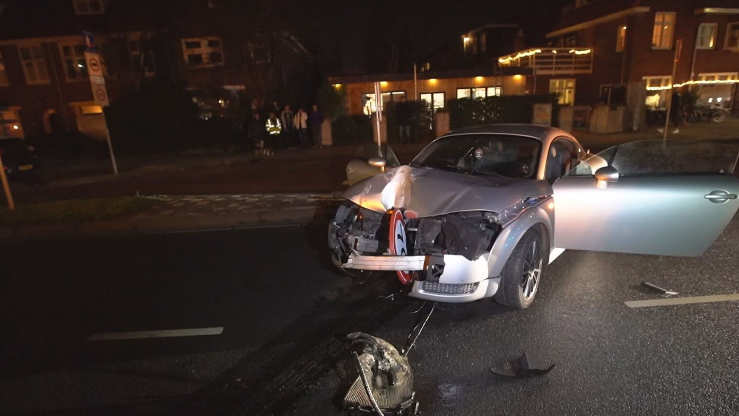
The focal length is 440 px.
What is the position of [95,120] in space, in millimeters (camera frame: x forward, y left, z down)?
(27445, 16912, -5365)

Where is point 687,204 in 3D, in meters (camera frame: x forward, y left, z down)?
(4.16, -3.08, -0.03)

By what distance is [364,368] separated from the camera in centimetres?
287

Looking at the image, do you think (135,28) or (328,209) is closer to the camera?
(328,209)

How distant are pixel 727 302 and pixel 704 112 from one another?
2343cm

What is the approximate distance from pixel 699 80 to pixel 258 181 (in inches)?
1056

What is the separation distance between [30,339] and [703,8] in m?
31.3

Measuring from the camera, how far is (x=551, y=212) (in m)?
4.34

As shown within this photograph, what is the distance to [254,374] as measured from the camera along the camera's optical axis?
329 cm

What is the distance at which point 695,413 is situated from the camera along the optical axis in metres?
2.64

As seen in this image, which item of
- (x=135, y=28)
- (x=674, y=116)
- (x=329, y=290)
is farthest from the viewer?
(x=135, y=28)

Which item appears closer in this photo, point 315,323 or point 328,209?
point 315,323

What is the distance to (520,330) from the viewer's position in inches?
145

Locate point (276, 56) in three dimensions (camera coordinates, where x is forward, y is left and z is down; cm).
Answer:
(2207, 465, -756)

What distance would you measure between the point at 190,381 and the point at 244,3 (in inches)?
803

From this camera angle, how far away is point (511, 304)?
3954 mm

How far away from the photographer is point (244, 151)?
1764 cm

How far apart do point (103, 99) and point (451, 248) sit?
12.3 metres

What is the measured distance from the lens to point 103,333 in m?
4.05

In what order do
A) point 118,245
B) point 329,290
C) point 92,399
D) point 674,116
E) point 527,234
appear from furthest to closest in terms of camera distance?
1. point 674,116
2. point 118,245
3. point 329,290
4. point 527,234
5. point 92,399

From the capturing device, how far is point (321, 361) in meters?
3.40

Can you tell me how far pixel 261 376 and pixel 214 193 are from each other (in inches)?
288

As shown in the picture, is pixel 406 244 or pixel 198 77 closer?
pixel 406 244
